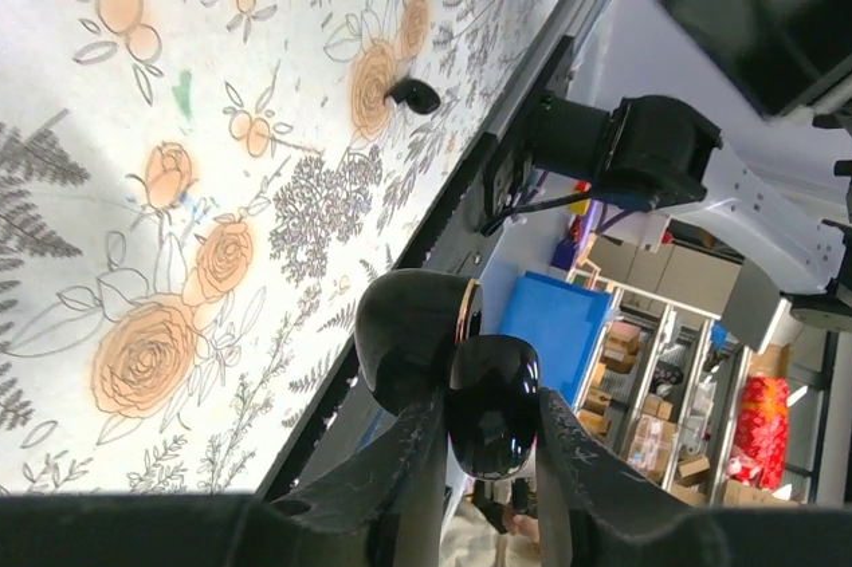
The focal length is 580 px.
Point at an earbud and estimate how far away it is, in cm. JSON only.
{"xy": [493, 418], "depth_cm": 12.7}
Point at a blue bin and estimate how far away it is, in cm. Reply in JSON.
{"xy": [556, 314], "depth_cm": 68.0}
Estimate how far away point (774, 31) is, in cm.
22.0
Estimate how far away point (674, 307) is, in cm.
435.3
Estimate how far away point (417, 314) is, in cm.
13.5
